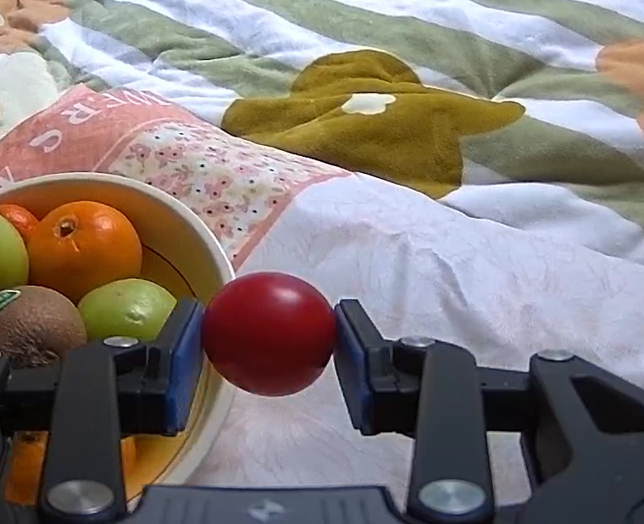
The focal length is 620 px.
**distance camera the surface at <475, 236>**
32.5 centimetres.

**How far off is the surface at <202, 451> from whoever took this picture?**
22.6 centimetres.

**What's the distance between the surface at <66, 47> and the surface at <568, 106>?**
63.2 centimetres.

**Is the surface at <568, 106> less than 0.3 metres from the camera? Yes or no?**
No.

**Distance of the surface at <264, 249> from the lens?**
31.7 centimetres.

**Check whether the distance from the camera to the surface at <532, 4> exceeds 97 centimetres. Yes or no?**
No.

